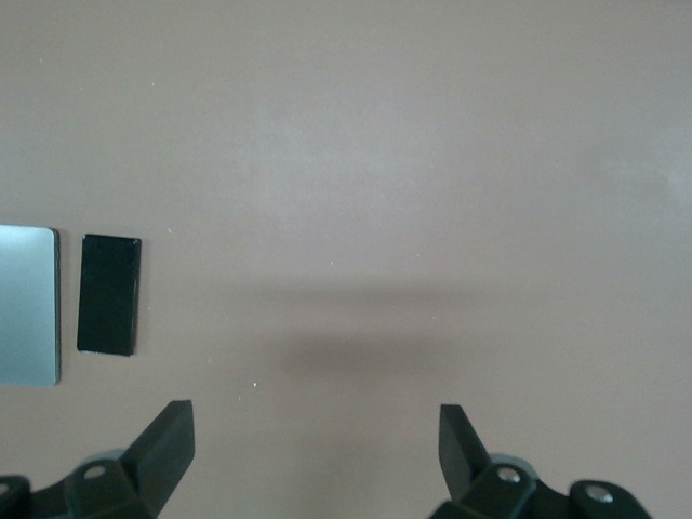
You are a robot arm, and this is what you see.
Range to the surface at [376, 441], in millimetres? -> Approximately 577 millimetres.
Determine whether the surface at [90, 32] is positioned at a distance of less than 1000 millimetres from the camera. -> Yes.
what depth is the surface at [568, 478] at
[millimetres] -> Looks like 586 millimetres.
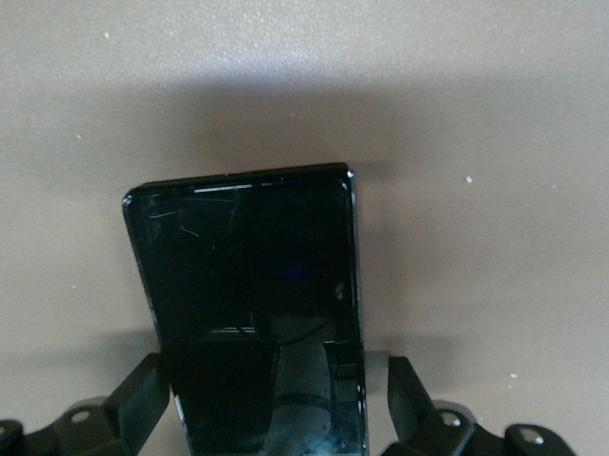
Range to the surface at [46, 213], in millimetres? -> Approximately 123 millimetres.
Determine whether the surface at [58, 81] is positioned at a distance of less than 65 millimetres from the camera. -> No.
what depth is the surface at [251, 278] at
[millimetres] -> Looks like 120 millimetres.
